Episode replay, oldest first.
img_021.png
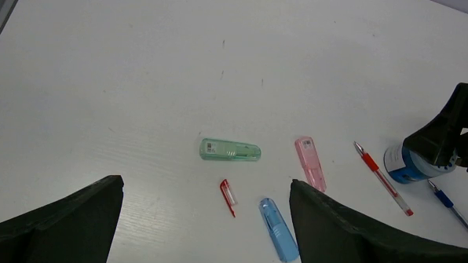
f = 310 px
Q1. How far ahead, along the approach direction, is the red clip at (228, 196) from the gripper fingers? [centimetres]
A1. 13 cm.

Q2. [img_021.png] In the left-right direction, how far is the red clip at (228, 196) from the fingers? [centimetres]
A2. 2 cm to the right.

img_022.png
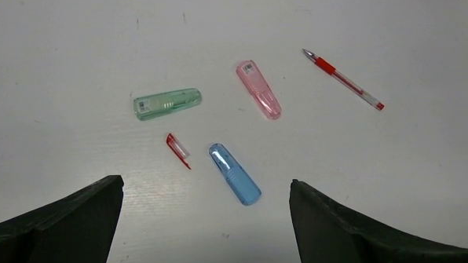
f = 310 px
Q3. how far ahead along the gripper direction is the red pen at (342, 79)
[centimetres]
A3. 27 cm.

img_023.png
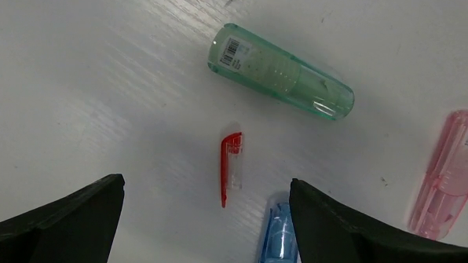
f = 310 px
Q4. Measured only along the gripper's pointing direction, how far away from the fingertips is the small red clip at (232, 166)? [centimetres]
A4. 3 cm.

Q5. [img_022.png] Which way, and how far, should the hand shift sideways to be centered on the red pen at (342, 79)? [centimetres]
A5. 18 cm to the right.

